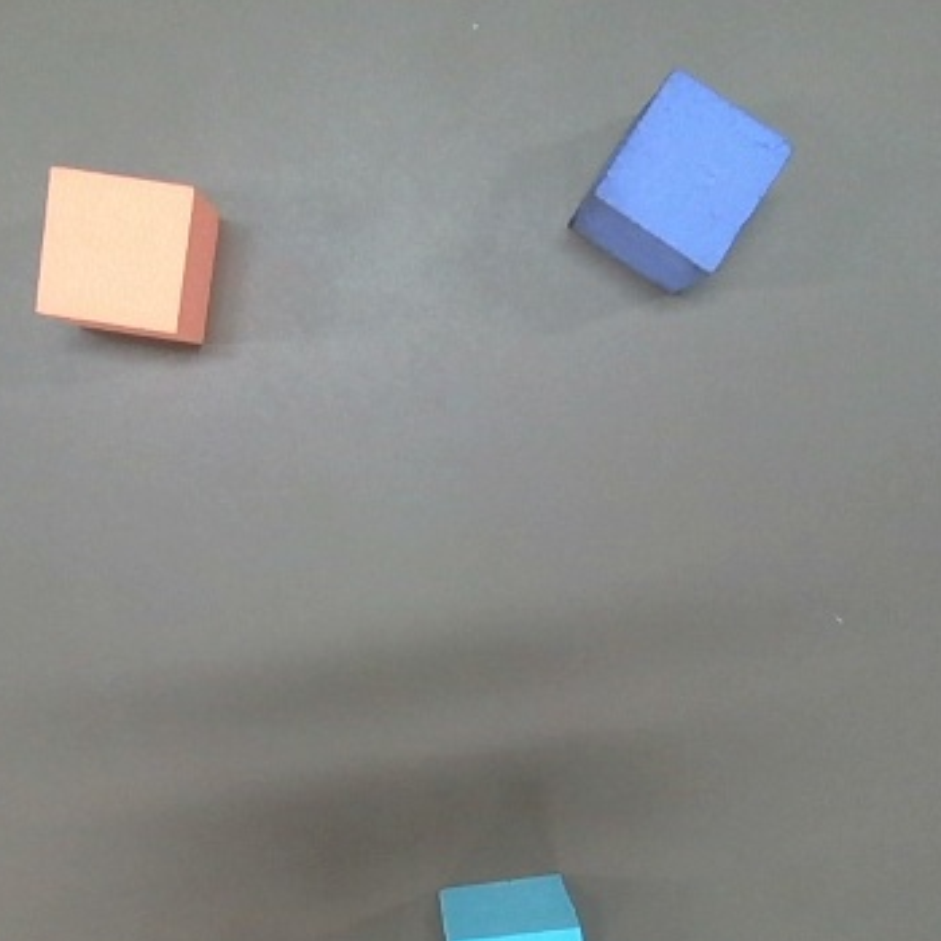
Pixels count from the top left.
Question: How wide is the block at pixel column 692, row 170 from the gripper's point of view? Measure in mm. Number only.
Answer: 59

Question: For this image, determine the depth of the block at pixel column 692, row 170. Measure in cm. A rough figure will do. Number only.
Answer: 42

